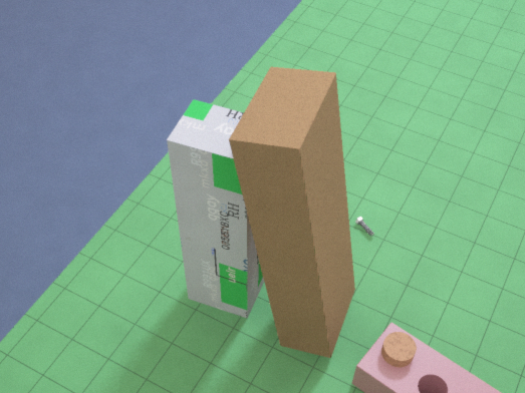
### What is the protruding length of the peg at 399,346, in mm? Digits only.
12

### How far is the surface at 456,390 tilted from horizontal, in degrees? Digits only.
0

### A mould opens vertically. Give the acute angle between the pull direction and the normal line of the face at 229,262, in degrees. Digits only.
90

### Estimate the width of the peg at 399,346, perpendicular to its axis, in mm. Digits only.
27

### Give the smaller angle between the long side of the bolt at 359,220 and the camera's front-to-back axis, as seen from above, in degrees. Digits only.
34

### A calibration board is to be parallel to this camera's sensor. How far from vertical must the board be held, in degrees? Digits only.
49

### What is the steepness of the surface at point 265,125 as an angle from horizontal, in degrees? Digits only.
10

